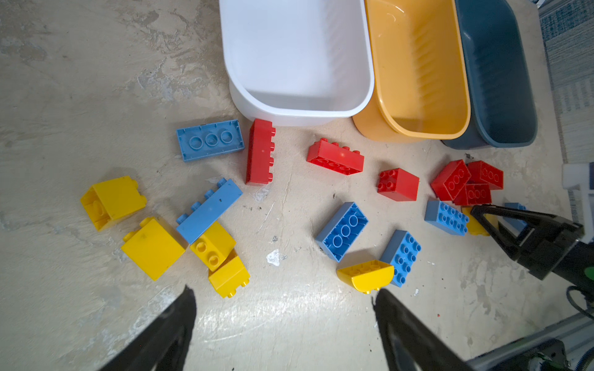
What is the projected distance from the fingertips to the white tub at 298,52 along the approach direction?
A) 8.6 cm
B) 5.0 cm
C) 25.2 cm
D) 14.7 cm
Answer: C
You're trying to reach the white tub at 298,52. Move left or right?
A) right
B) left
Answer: A
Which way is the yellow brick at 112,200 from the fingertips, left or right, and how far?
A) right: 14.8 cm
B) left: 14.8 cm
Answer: B
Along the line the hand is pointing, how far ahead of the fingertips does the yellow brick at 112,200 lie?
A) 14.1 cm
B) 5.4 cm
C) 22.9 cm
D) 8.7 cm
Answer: D
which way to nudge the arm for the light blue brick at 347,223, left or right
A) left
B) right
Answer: B
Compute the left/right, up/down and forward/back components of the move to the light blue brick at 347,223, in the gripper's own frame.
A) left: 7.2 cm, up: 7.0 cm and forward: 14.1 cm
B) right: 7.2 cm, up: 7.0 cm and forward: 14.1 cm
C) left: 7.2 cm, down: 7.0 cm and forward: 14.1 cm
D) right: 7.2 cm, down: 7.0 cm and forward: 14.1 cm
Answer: D
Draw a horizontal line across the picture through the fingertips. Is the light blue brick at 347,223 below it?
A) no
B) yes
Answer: A
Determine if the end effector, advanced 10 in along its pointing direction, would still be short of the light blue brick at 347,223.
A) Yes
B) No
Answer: B
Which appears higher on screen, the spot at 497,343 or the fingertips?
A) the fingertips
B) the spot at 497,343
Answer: A
